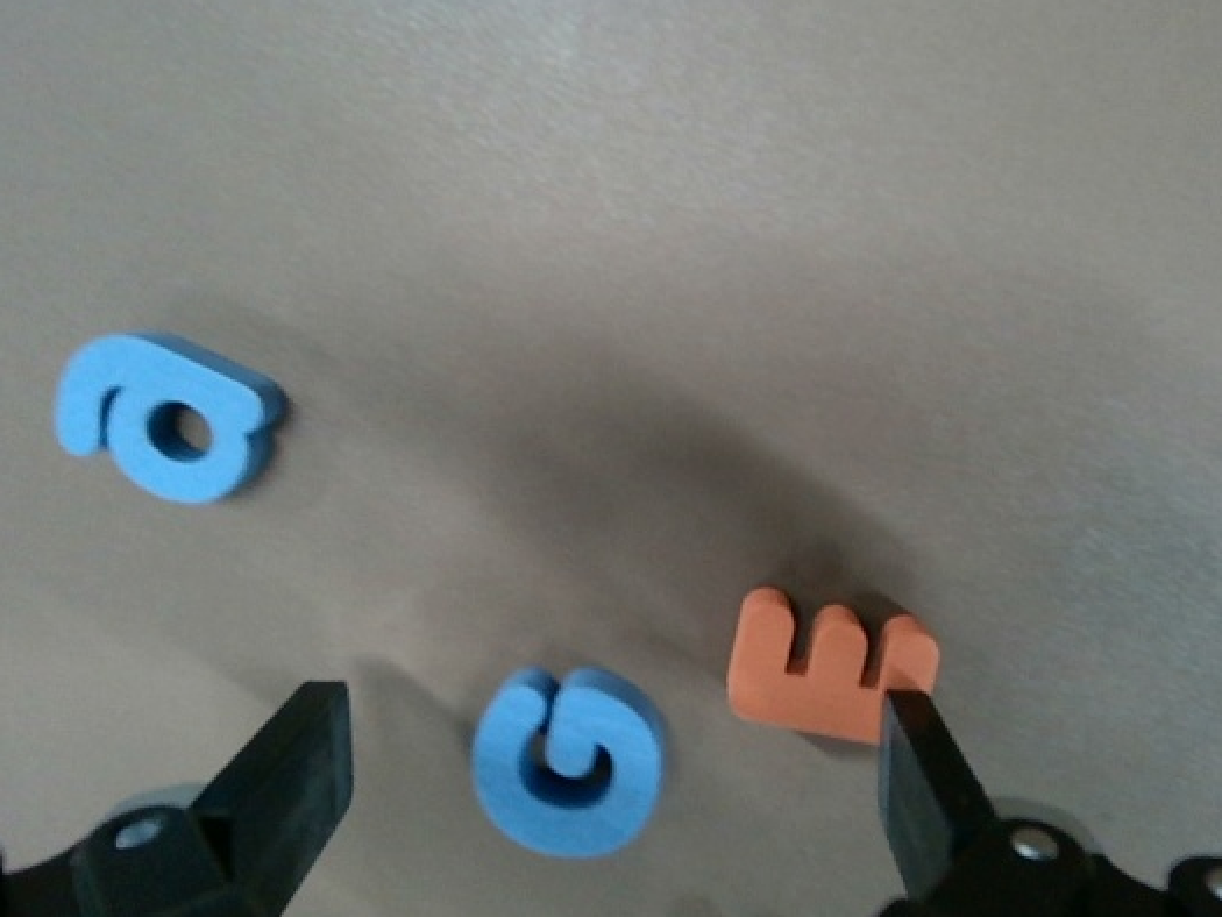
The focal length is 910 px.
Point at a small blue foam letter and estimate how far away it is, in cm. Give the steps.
Pixel: (124, 387)
Endpoints: (65, 367), (263, 461)
Size in pixels = sqrt((263 - 65)^2 + (461 - 367)^2) = 219 px
Physical size: about 3.5 cm
Depth = focal length * physical size / size in pixels = 910 * 3.5 / 219 = 14.5 cm
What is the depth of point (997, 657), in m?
0.149
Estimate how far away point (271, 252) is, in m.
0.148
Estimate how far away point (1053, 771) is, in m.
0.151
